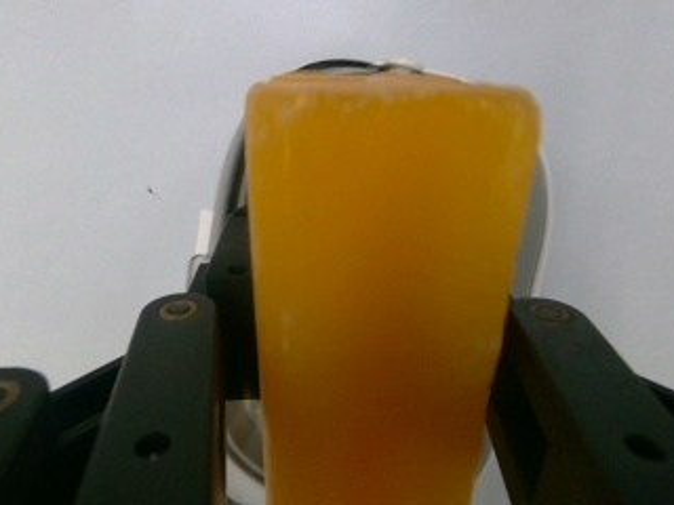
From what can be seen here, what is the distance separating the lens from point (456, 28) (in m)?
0.163

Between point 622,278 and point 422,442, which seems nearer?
point 422,442

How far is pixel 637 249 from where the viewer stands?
16.9cm

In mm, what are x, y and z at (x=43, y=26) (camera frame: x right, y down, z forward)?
(-113, -87, 168)

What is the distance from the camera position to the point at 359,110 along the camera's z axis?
0.061 m

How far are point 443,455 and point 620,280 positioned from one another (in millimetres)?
126

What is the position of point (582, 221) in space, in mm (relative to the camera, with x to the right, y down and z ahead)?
(87, -11, 168)

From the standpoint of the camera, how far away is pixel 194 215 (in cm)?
17.3

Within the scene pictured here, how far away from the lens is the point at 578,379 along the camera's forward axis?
2.56 inches

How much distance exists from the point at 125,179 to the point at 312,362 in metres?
0.136

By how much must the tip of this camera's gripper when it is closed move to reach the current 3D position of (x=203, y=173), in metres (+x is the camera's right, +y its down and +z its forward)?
(-0.049, -0.026, 0.064)

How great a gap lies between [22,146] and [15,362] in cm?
8.8

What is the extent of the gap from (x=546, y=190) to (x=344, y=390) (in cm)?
12.7

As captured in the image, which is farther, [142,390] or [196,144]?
[196,144]

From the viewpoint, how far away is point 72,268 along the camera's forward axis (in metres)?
0.175

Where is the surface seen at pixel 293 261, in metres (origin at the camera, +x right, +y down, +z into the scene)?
(-0.006, 0.001, 0.067)

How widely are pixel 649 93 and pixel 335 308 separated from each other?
15.8 centimetres

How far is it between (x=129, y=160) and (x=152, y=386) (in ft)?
0.446

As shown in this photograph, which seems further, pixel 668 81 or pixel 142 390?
pixel 668 81

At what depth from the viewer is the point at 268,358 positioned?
0.240 ft

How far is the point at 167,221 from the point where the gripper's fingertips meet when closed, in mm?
92

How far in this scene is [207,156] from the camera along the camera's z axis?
171 millimetres

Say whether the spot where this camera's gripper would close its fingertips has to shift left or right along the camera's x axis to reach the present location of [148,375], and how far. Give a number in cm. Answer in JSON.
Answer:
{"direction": "left", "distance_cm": 2.4}

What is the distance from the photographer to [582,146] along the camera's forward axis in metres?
0.166

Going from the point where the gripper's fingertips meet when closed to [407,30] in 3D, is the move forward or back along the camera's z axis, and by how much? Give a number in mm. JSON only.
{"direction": "forward", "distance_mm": 56}
